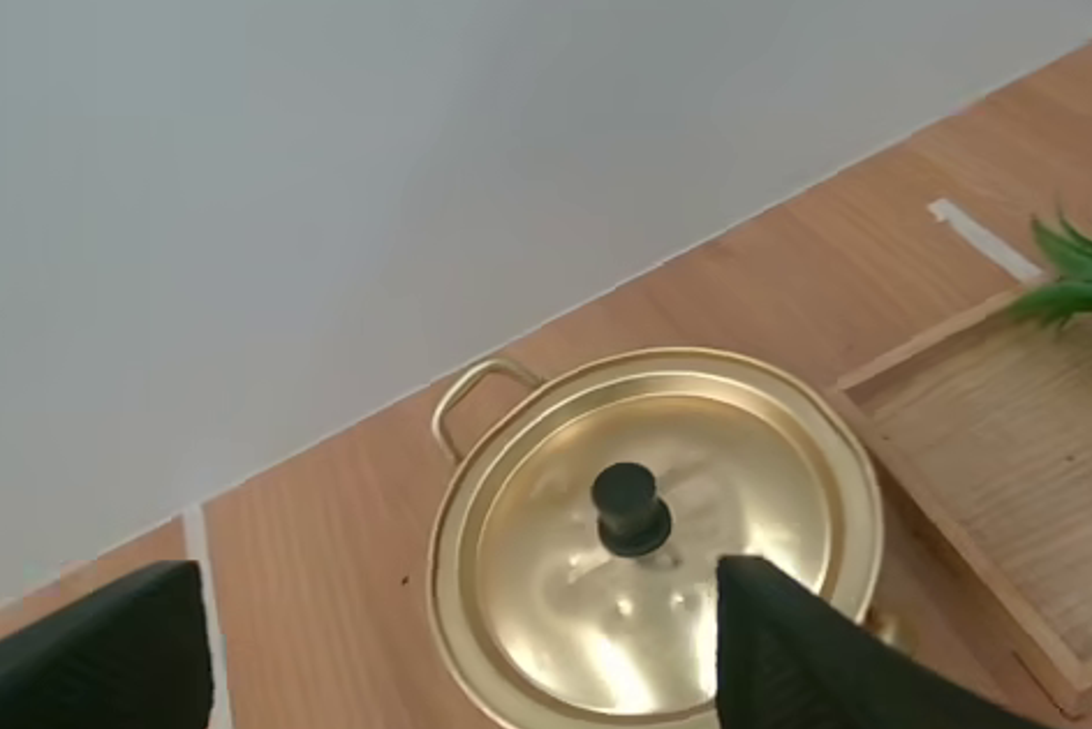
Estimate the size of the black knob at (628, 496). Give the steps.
True size ~ 3.3 cm
Endpoints: (622, 464), (640, 555)
Size in the image = sqrt((640 - 622)**2 + (555 - 464)**2) = 93 px
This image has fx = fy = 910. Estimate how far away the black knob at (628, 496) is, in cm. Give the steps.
Depth = focal length * true size / size in the image = 910 * 3.3 / 93 = 32.3 cm
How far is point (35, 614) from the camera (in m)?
0.50
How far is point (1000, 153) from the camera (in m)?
0.50
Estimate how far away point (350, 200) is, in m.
0.43
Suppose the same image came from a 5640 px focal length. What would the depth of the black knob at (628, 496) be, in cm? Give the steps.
Depth = focal length * true size / size in the image = 5640 * 3.3 / 93 = 200.1 cm
